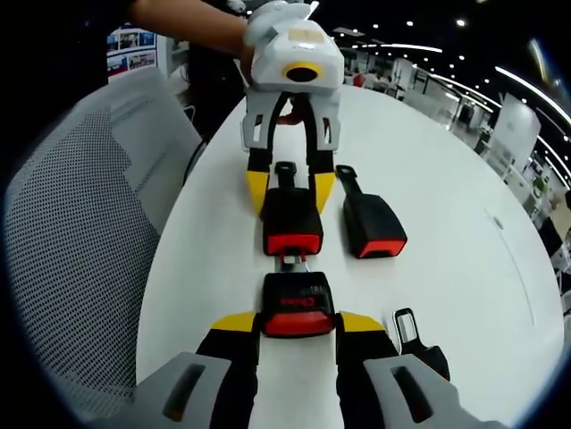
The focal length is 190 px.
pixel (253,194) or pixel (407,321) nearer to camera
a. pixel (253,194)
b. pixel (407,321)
b
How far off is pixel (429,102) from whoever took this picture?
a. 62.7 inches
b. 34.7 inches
b
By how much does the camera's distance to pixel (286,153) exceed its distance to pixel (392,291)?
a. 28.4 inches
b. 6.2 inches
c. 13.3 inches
b
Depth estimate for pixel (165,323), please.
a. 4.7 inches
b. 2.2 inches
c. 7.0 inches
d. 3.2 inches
a
